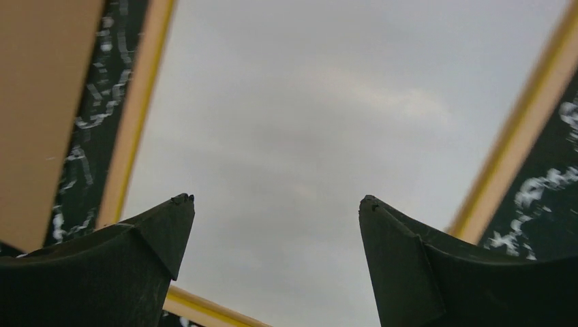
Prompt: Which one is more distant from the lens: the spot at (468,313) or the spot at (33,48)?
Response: the spot at (33,48)

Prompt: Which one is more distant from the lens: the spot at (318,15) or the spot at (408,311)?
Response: the spot at (318,15)

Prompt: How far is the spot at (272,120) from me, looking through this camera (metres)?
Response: 0.273 metres

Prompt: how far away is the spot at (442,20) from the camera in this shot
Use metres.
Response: 0.243 metres

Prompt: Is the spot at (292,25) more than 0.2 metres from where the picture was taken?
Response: yes

